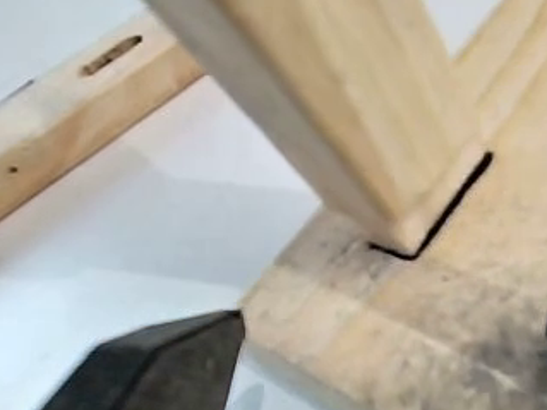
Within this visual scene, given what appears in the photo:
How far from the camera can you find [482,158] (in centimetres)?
12.1

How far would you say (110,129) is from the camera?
0.803 feet

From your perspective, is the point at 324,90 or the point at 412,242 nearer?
the point at 324,90

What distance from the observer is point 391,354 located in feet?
0.32

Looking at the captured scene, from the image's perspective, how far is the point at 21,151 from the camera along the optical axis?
23.0 centimetres

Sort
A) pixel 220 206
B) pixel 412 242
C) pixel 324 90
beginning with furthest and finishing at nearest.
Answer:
pixel 220 206 → pixel 412 242 → pixel 324 90

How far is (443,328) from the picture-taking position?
9.8 cm

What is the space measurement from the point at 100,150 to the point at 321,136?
175mm

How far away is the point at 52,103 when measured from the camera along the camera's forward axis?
0.792ft

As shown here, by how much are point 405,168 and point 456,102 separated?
0.064ft

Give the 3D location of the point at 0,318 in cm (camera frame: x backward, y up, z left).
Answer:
(-19.7, -4.0, 9.2)

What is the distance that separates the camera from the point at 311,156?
0.332ft

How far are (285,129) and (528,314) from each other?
58mm

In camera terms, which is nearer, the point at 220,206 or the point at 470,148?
the point at 470,148

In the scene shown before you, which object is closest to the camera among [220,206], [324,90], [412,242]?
[324,90]

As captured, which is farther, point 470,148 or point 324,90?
point 470,148

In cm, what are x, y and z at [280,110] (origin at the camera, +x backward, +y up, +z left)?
(-8.9, 1.5, -0.2)

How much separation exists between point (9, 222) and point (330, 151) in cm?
18.1

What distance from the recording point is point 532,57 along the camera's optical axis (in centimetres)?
14.0

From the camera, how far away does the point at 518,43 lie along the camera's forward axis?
0.477 ft

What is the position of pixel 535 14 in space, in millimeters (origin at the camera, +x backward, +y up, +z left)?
(-150, 55, -75)

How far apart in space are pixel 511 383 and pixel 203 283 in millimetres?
109
